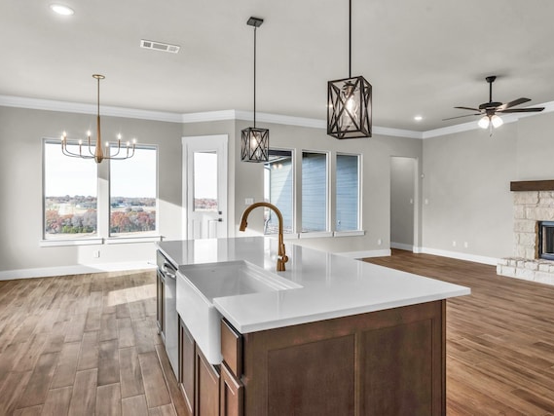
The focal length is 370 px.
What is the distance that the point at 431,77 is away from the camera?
4589 millimetres

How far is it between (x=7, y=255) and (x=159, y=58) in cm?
393

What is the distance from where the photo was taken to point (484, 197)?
698 centimetres

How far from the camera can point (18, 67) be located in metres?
4.34

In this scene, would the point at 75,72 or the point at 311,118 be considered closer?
the point at 75,72

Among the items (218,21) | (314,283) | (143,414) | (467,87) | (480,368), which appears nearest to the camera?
(314,283)

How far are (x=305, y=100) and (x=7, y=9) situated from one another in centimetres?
373

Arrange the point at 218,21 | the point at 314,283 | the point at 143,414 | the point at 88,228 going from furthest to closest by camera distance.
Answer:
the point at 88,228 → the point at 218,21 → the point at 143,414 → the point at 314,283

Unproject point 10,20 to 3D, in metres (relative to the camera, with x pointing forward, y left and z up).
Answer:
(3.22, 2.26, 1.59)

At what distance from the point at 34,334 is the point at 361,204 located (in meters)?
5.87

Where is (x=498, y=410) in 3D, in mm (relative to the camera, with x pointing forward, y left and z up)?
(2153, -1298, -1189)

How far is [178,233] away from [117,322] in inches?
114

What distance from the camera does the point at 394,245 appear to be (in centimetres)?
921

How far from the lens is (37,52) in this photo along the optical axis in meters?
3.90

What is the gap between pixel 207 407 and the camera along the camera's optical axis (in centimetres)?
161

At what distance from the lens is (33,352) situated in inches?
121

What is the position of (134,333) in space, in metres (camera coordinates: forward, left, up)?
(3.48, 1.31, -1.16)

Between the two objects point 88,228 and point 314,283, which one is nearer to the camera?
point 314,283

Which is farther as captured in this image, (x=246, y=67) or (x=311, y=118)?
(x=311, y=118)

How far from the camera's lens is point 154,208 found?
6.52 metres

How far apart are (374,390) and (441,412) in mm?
423

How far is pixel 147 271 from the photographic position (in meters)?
6.26

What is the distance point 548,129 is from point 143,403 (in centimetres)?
663
